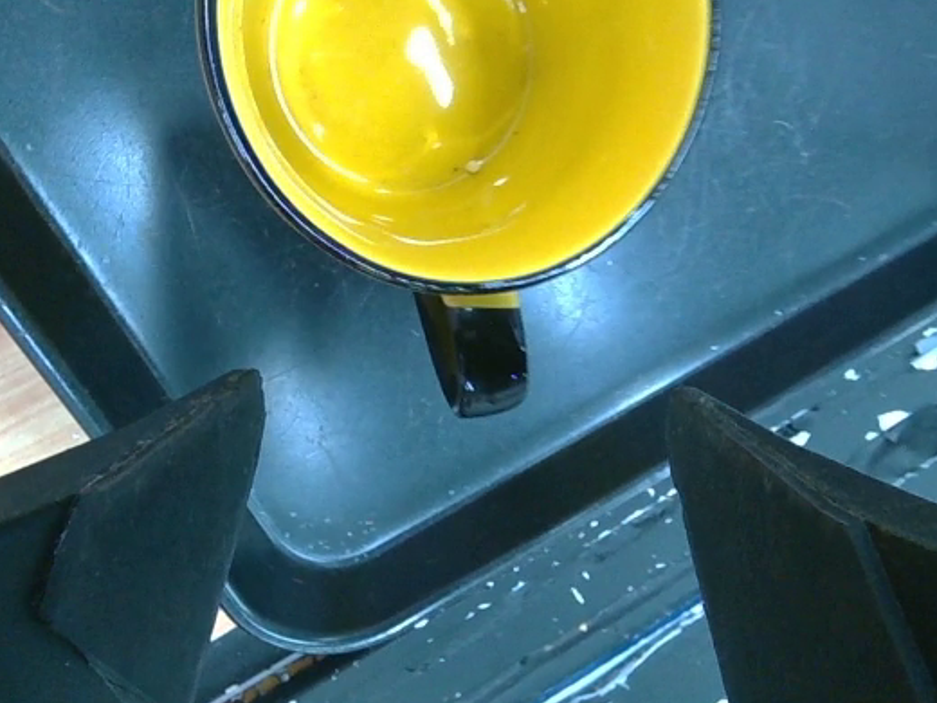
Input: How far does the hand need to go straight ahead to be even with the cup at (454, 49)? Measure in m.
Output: 0.078
